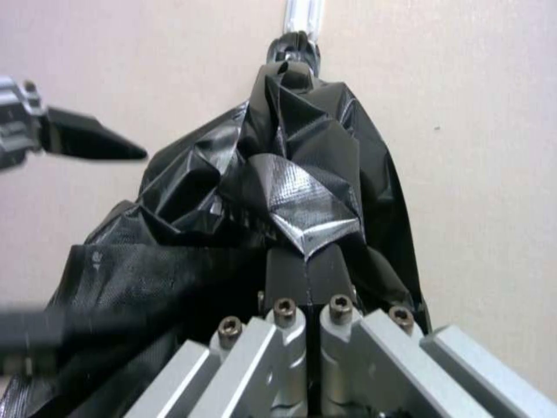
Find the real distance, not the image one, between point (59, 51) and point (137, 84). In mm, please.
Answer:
147 millimeters
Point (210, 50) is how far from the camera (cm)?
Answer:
36.8 centimeters
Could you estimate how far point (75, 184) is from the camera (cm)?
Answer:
39.5 centimeters
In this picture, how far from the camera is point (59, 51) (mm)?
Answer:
419 millimeters
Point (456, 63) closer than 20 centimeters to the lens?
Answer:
no
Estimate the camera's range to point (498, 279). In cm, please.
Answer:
28.7 centimeters
